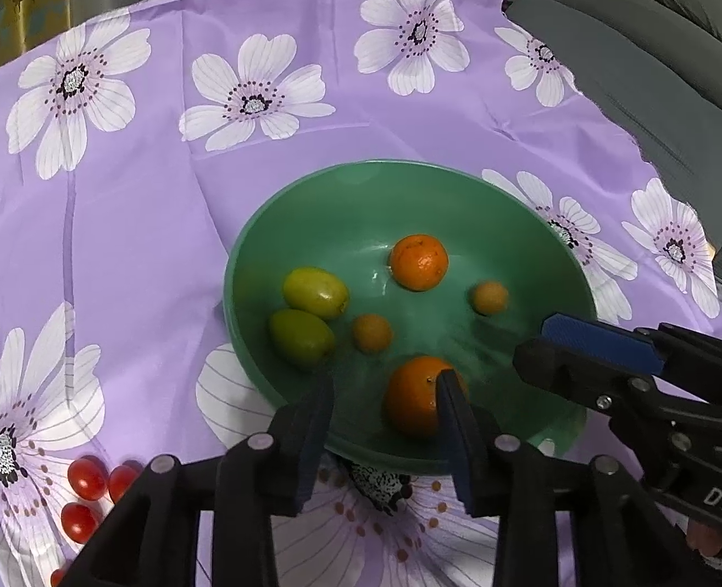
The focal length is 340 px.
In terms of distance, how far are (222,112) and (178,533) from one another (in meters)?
0.518

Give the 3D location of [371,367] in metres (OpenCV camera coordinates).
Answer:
(0.006, 0.048, 0.214)

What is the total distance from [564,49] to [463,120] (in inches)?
12.44

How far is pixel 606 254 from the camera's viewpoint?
33.6 cm

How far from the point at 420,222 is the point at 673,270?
0.434 metres

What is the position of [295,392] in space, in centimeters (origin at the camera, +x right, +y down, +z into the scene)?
(-3.8, 5.6, 18.3)

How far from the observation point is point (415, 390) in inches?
6.59

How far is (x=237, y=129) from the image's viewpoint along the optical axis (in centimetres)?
39.3

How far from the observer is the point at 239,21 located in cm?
36.4

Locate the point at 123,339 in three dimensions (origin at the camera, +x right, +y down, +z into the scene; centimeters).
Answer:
(-16.7, 3.2, 19.1)

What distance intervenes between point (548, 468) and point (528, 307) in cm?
18.7

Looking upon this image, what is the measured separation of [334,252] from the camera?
0.815 feet

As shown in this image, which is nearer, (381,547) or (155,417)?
(381,547)

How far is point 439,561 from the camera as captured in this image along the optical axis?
0.427ft

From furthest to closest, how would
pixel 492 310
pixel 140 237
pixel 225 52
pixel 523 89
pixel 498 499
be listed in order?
pixel 523 89 > pixel 225 52 > pixel 140 237 > pixel 492 310 > pixel 498 499

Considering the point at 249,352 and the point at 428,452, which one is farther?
the point at 428,452

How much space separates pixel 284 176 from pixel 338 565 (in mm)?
332

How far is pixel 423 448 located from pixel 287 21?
22.69 inches

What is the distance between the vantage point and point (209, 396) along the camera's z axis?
0.558 feet

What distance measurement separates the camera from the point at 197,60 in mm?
365

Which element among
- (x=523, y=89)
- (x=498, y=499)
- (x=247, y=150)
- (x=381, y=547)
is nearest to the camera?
(x=498, y=499)

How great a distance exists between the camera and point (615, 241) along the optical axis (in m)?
0.365

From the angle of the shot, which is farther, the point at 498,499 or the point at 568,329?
the point at 568,329
